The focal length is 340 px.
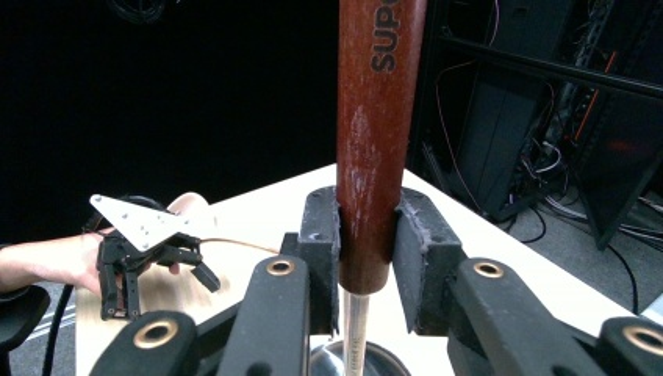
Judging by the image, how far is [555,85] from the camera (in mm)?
1428

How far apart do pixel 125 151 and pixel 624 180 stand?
1712 mm

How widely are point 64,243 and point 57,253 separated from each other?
0.038 feet

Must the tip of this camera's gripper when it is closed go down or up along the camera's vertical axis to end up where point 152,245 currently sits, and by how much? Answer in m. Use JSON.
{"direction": "down", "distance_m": 0.052}

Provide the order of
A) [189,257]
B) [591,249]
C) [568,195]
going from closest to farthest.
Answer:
1. [189,257]
2. [591,249]
3. [568,195]

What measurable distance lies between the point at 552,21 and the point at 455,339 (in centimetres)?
134.5

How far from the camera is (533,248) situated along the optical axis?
146.3 centimetres

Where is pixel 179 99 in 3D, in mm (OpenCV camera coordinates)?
(-473, -275, 1055)

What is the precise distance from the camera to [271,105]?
1.226 m

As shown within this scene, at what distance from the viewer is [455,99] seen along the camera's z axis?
4.680ft

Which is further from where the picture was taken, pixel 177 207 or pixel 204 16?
pixel 204 16

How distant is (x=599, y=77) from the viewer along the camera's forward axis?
91.0 cm

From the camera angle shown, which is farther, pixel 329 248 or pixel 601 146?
pixel 601 146

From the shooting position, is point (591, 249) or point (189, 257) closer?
point (189, 257)

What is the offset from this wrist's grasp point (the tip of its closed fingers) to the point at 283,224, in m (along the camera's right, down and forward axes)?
(-0.088, 0.055, 0.457)

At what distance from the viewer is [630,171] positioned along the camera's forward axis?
118.8cm

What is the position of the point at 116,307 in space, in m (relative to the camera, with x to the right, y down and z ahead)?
(-0.219, 0.123, 0.345)

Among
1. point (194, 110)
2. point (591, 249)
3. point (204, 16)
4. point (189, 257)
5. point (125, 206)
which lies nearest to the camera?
point (125, 206)

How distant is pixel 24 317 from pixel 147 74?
0.779m

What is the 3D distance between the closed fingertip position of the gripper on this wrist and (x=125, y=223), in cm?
30.6

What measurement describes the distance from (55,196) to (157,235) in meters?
0.921

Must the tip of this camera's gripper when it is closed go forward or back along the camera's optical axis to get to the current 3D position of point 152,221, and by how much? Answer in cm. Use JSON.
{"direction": "forward", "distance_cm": 23.8}

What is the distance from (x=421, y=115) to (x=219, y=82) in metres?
0.863

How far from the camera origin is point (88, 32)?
0.868 m

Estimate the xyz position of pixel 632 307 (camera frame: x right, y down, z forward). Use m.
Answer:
(1.086, 0.432, 1.217)

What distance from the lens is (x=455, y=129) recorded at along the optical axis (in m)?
1.492

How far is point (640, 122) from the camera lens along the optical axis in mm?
1216
